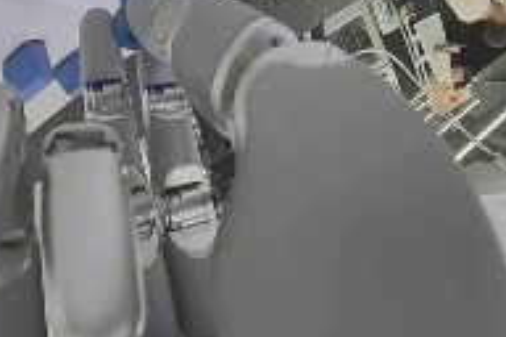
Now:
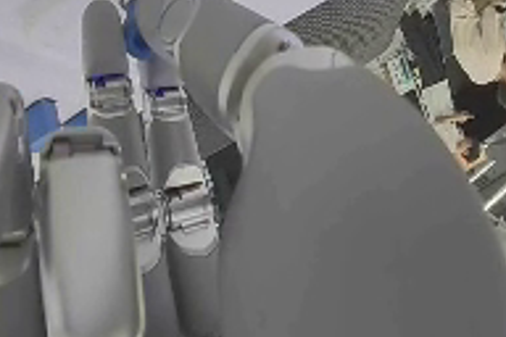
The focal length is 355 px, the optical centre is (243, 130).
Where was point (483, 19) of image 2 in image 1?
out of view
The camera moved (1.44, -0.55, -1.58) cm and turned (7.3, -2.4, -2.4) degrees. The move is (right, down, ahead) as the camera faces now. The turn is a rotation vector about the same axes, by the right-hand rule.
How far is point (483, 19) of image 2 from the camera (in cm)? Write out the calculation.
Same point in image 1: out of view, so can't triangulate
Estimated depth: about 171.6 cm
